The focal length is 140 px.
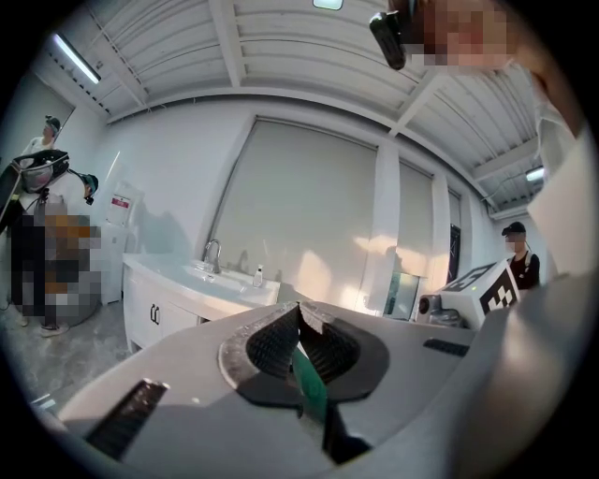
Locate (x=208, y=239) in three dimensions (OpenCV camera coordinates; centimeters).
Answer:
(-83.2, 1.7, 118.3)

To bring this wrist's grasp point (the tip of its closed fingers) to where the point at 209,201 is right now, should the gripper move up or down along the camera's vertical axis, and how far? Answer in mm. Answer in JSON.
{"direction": "up", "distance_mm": 368}

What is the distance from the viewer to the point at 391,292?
4.729 feet

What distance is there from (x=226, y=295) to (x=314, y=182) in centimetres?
120.4

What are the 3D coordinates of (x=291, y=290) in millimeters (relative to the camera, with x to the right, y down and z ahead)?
(-56, 469, 1190)

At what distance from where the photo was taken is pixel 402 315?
1.424 metres

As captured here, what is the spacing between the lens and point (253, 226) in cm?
123.3

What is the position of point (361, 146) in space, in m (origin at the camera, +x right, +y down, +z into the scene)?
(0.777, -1.108, 1.459)

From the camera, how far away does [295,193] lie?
1.306 metres

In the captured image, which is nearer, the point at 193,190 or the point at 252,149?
the point at 193,190

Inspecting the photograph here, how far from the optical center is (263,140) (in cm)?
136.2

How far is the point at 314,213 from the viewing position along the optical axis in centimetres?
129.5

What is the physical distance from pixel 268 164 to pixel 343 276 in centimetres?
132.8

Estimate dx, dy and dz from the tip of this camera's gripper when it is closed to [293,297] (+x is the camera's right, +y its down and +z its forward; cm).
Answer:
(-4.7, 48.3, 107.3)

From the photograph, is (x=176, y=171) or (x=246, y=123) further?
(x=246, y=123)

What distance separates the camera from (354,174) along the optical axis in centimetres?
139.0

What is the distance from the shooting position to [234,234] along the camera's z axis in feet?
3.974

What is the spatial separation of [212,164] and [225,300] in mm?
1241

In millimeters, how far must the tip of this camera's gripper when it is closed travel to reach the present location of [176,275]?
897

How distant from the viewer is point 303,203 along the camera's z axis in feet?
4.262

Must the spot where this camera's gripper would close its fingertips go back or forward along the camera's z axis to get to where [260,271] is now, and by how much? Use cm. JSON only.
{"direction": "forward", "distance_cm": 85.7}

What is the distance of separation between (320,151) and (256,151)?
687 millimetres

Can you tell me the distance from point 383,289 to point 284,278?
892 mm

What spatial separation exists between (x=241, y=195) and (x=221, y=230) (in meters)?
0.375
